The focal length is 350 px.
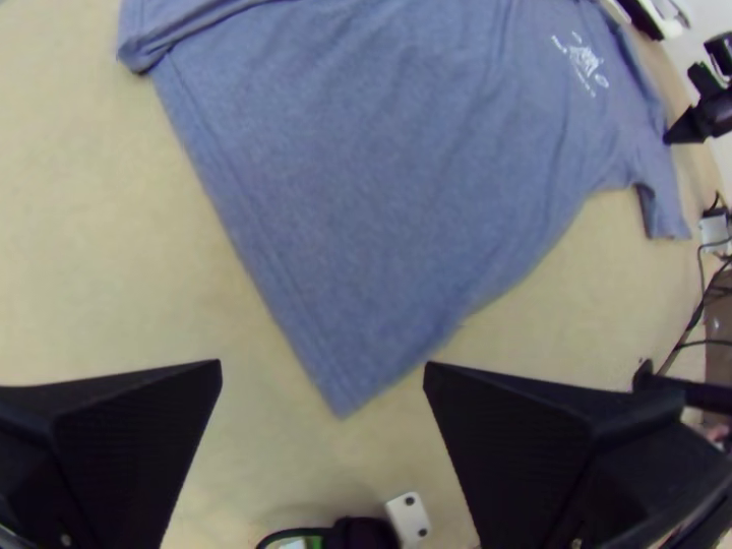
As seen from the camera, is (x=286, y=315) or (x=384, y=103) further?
(x=384, y=103)

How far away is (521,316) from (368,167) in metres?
0.16

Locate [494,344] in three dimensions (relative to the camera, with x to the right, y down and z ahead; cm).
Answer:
(9.7, 5.1, 24.6)

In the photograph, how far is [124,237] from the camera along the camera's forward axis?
18.6 centimetres

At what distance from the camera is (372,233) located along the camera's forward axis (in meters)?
0.23

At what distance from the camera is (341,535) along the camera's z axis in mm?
193

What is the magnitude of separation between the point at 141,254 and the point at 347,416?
170mm

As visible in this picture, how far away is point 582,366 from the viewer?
0.27 meters

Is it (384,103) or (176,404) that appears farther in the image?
(384,103)

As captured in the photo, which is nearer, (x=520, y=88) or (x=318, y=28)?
(x=318, y=28)

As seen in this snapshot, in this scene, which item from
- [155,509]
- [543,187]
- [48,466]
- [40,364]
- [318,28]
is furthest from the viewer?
[543,187]

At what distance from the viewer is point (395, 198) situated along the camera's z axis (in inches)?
9.12

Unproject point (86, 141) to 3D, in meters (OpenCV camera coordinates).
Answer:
(-0.196, -0.099, 0.179)

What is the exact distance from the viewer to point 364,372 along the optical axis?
0.22m

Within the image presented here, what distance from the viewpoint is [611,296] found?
287 mm

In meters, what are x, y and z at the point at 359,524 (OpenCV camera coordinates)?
(0.001, 0.175, 0.202)

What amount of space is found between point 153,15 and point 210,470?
1.143 ft

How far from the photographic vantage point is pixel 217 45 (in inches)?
8.10

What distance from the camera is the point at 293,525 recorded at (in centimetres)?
20.2

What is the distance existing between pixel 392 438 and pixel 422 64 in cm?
28.3

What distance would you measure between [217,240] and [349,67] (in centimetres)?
15.8

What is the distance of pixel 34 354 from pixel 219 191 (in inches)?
7.29

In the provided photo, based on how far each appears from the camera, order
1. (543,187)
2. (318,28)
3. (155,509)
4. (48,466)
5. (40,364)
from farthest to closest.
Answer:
(543,187) → (318,28) → (40,364) → (155,509) → (48,466)
